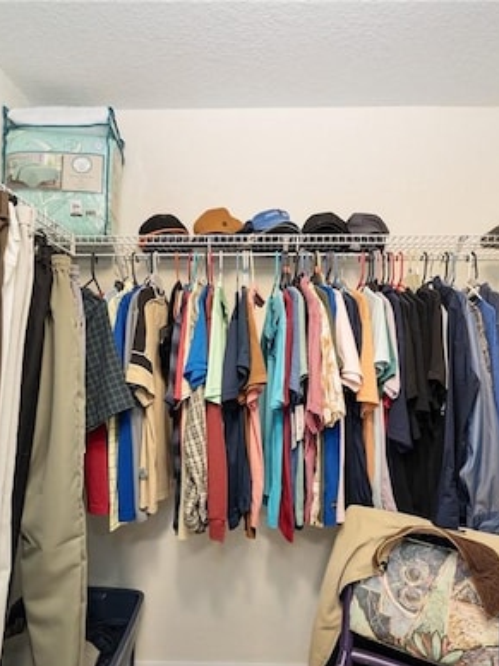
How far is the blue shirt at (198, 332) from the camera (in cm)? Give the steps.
Edge pixels: (204, 285), (193, 390)
True size ≈ 34.7 cm
Size in pixels = √((204 - 193)² + (390 - 285)²) = 106 px
Focal length ≈ 440 px
Distance from the camera = focal length · true size / size in pixels = 440 · 34.7 / 106 = 144.0 cm
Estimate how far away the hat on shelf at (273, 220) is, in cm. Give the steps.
Edge pixels: (241, 230), (298, 228)
True size ≈ 21.4 cm
Size in pixels = √((298 - 241)² + (230 - 228)²) = 57 px
Distance from the camera = focal length · true size / size in pixels = 440 · 21.4 / 57 = 165.2 cm
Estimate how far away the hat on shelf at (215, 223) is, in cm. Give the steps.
Edge pixels: (192, 226), (243, 225)
True size ≈ 19.2 cm
Size in pixels = √((243 - 192)² + (226 - 225)²) = 51 px
Distance from the camera = focal length · true size / size in pixels = 440 · 19.2 / 51 = 165.6 cm
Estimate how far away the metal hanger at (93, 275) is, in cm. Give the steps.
Edge pixels: (92, 253), (99, 297)
True size ≈ 17.7 cm
Size in pixels = √((99 - 92)² + (297 - 253)²) = 45 px
Distance from the camera = focal length · true size / size in pixels = 440 · 17.7 / 45 = 173.1 cm
